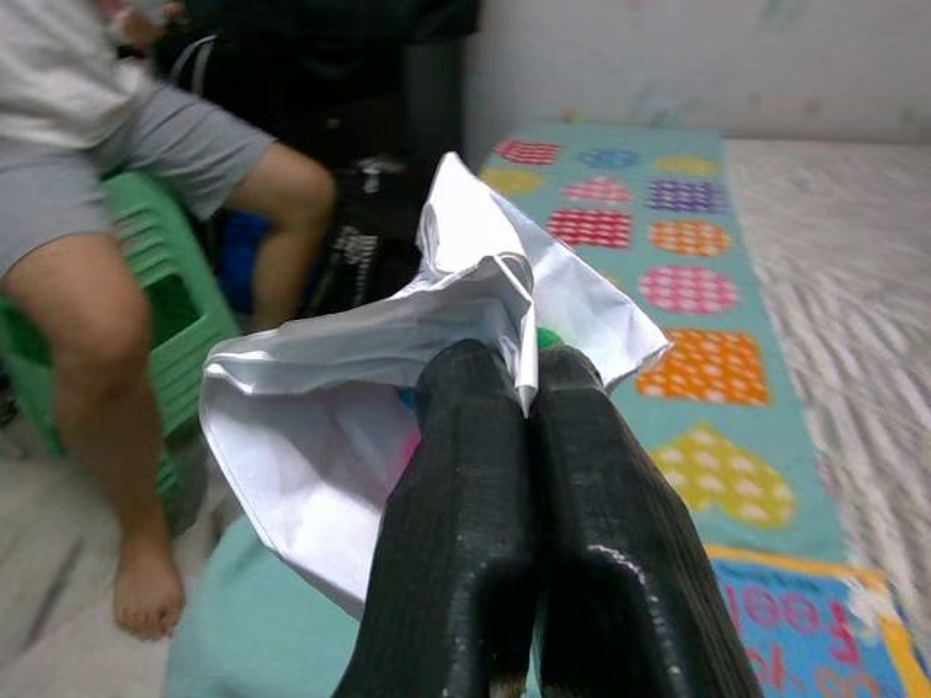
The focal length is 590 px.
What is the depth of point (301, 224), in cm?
99.3
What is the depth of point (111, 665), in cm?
82.1
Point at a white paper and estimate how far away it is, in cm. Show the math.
Location: (309, 428)
Edge pixels: (248, 515), (561, 244)
Span in pixels = sqrt((561 - 248)^2 + (515 - 244)^2) = 414 px
Physical span ≈ 8.5 cm
Depth = focal length * physical span / span in pixels = 590 * 8.5 / 414 = 12.1 cm
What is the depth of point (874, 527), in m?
0.441
